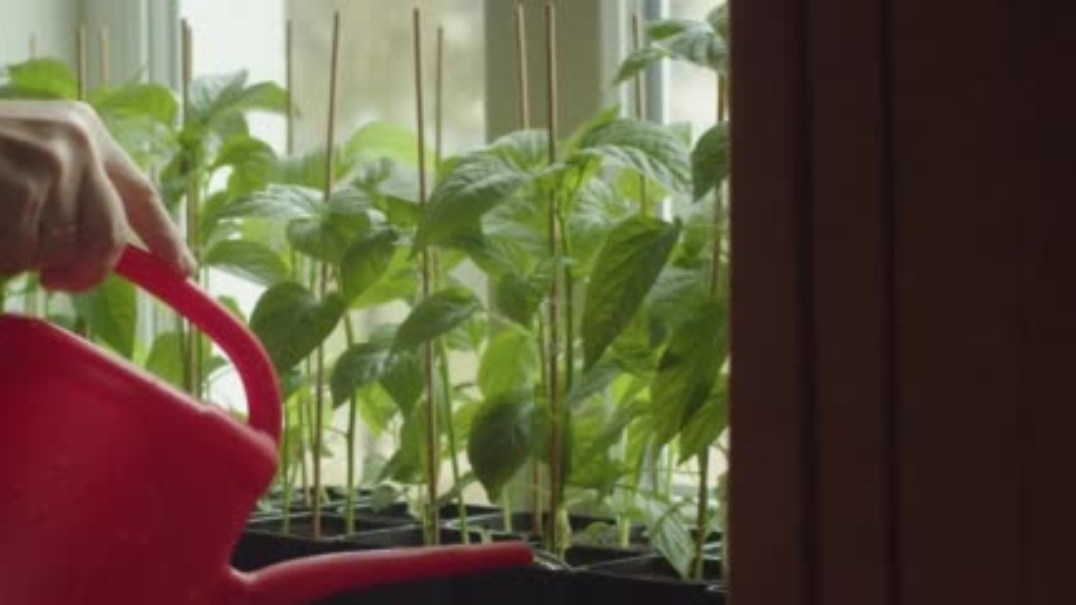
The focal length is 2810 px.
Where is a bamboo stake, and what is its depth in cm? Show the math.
Location: (293, 258)
Edges: (288, 21), (288, 530)
Size in pixels = 530 − 21 = 509 px
Actual size ≈ 33.0 cm
Distance = focal length × actual size ÷ size in pixels = 2810 × 33.0 ÷ 509 = 182.2 cm
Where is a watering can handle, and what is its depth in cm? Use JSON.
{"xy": [132, 268], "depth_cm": 136.0}
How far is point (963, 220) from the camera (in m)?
1.245
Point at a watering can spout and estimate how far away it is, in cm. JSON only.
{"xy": [333, 581], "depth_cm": 133.6}
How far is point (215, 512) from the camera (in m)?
1.289
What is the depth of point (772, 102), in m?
1.295
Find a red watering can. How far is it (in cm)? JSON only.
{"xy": [91, 507], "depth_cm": 127.5}
